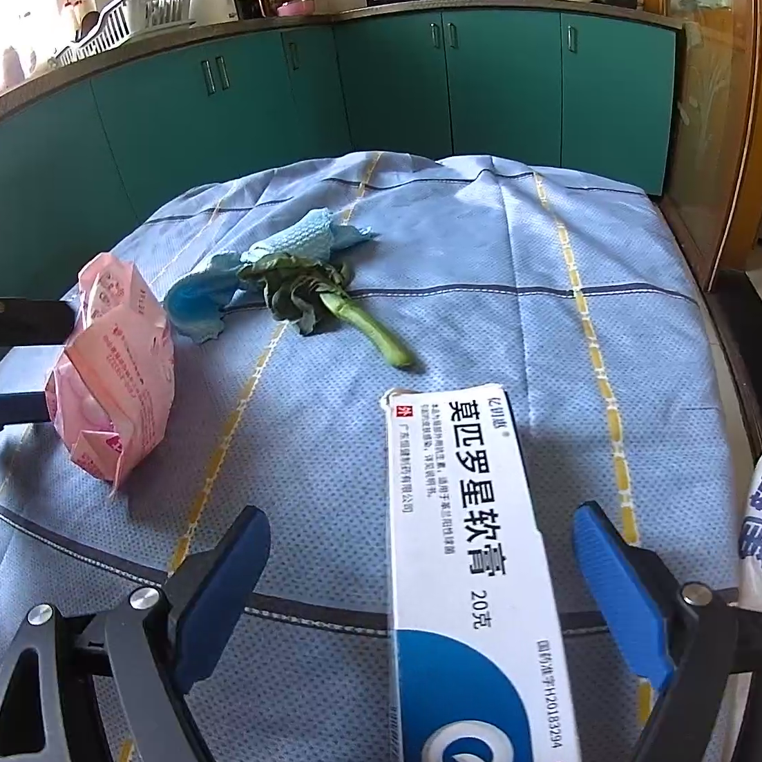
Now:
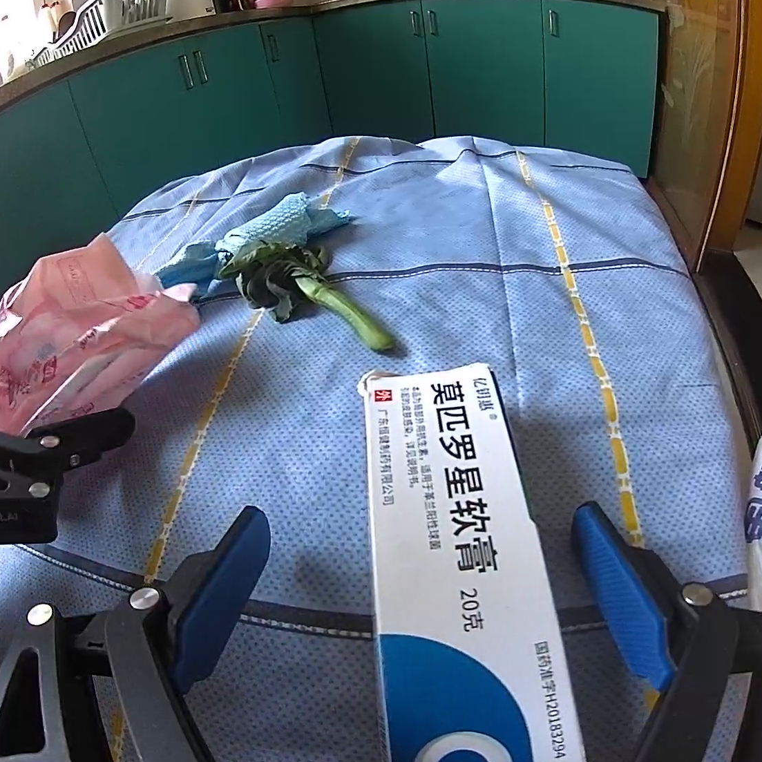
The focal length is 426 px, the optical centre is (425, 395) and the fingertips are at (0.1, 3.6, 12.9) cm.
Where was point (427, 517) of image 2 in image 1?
[443, 525]
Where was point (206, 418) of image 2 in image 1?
[231, 424]
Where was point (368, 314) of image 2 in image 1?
[389, 331]
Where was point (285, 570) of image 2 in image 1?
[306, 571]
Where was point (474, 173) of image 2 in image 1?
[493, 194]
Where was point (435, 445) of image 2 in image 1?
[452, 459]
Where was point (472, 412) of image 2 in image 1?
[486, 430]
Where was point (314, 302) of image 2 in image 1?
[337, 318]
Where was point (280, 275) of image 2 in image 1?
[305, 290]
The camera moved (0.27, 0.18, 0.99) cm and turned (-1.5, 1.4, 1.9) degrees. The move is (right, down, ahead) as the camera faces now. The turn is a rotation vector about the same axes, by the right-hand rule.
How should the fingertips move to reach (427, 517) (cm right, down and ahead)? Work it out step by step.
Match in image 1: (443, 525)
Lens distortion: small
Corrected for the turn = (443, 525) rotated by (1.5, -1.4, -1.9) degrees = (437, 512)
Disparity in x = 437 - 427 = 10 px
Pixels from centre = 437 - 425 = 12 px
Depth = (focal length * move right - pixels from centre * move ahead) / disparity = (426 * 0.27 - 12 * 0.99) / 10 = (115.02 - 11.88) / 10 = 103.14 / 10 = 10.3 cm
Right of the camera: about 0.1 cm
Down from the camera: about 3.1 cm
Offset = (right, down, depth) - fingertips = (0.1, 3.1, 10.3) - (0.1, 3.6, 12.9) = (0.0, -0.5, -2.6) cm
Between the fingers? maybe
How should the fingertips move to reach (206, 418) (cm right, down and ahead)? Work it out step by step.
Match in image 1: (231, 424)
Lens distortion: too large to triangulate
Estimated depth: about 15.8 cm
Right of the camera: about -9.0 cm
Down from the camera: about 0.9 cm
Offset = (right, down, depth) - fingertips = (-9.0, 0.9, 15.8) - (0.1, 3.6, 12.9) = (-9.1, -2.7, 2.9) cm
Between the fingers? no
